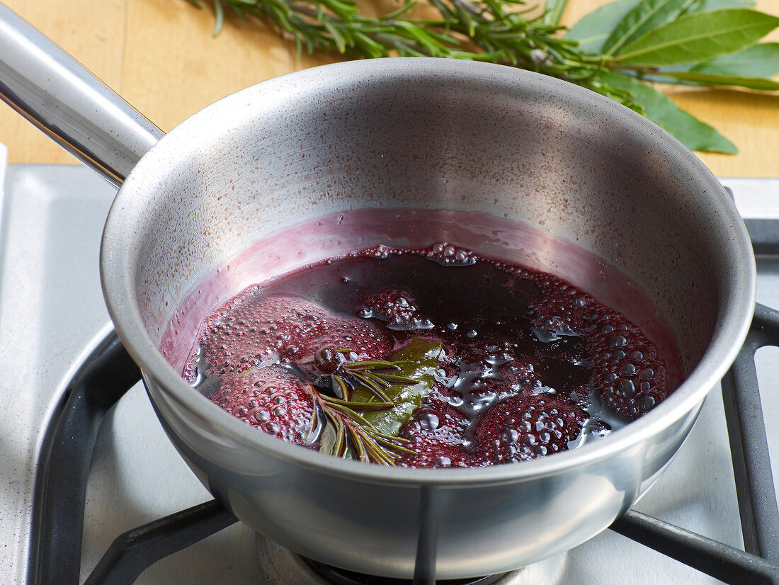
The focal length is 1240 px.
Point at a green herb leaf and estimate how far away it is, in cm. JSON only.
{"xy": [672, 115], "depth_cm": 48.0}
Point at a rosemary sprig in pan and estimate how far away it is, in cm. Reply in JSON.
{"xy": [350, 410], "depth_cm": 31.9}
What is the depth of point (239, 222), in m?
0.36
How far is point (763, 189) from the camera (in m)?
0.42
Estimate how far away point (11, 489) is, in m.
0.33
